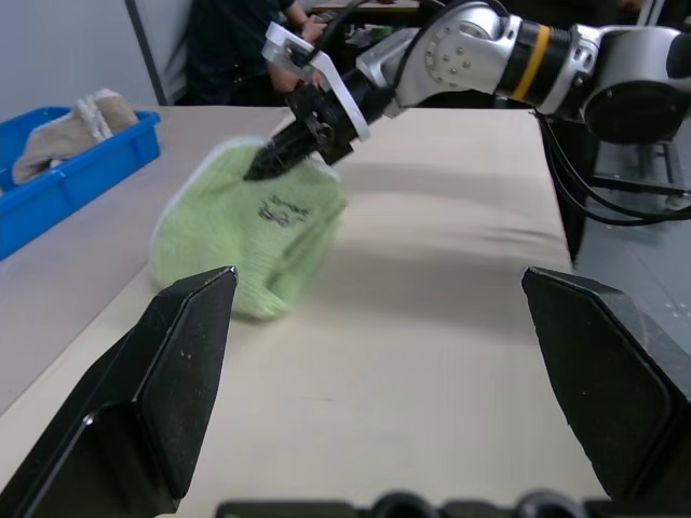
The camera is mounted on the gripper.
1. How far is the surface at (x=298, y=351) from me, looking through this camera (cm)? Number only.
29.9
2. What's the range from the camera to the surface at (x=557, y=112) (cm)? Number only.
32.9
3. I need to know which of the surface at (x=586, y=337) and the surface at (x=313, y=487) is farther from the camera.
surface at (x=313, y=487)
